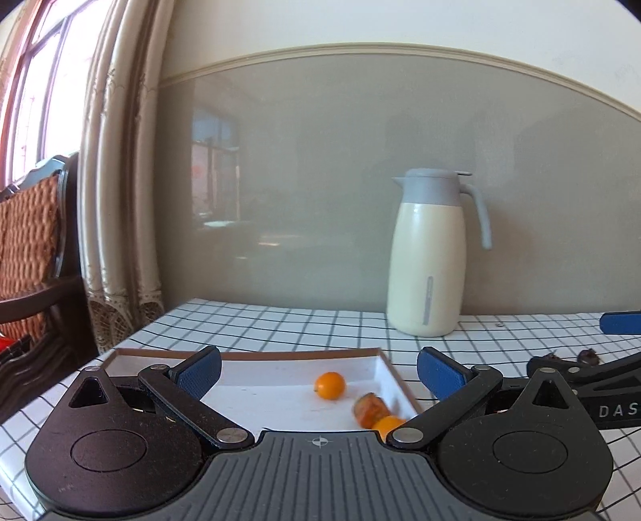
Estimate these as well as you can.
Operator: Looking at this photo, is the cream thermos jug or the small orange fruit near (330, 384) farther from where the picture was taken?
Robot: cream thermos jug
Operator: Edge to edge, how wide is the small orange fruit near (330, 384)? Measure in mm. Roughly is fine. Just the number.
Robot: 33
